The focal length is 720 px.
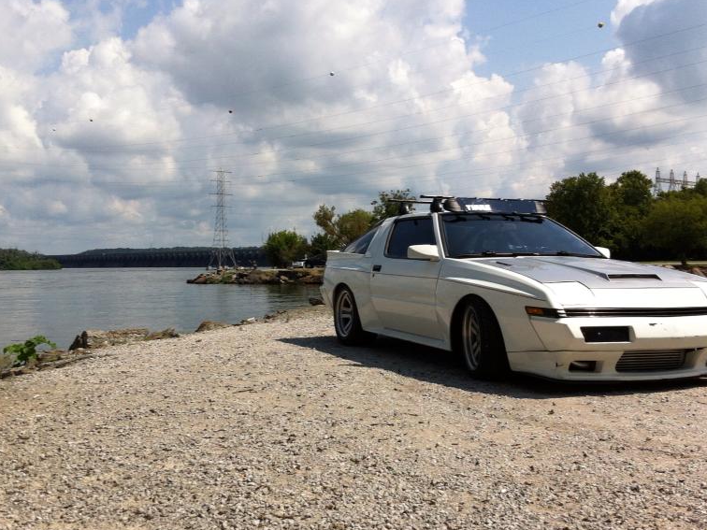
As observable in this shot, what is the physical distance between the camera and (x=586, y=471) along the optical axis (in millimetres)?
3729

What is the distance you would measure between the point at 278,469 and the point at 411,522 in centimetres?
99

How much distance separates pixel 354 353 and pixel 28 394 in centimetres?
352

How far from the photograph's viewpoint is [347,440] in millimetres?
4343

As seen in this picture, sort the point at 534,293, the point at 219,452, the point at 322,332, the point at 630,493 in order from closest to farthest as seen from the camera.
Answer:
the point at 630,493, the point at 219,452, the point at 534,293, the point at 322,332

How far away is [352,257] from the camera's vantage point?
9087mm

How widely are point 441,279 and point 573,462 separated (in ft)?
10.6

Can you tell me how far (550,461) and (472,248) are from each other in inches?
140

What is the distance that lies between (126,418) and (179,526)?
2.19 metres

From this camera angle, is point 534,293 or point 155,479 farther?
point 534,293

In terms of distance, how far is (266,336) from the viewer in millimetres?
10347

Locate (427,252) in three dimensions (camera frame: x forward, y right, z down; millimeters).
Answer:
(7120, 738, -120)

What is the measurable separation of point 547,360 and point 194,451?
301cm

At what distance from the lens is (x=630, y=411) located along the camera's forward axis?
5.20 meters

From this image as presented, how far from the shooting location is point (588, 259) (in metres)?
7.13

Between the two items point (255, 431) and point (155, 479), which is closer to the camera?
point (155, 479)

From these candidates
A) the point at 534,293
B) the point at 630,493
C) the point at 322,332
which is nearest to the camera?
the point at 630,493

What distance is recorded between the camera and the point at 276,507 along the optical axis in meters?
3.28

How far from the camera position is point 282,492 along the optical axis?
3475mm

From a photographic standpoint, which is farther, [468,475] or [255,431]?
[255,431]

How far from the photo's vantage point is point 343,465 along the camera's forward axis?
3.85 m

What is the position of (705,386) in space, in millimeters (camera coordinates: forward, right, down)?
(6163, 3032, 1048)

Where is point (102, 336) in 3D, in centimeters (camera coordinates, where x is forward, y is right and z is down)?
(1453, -508, 146)
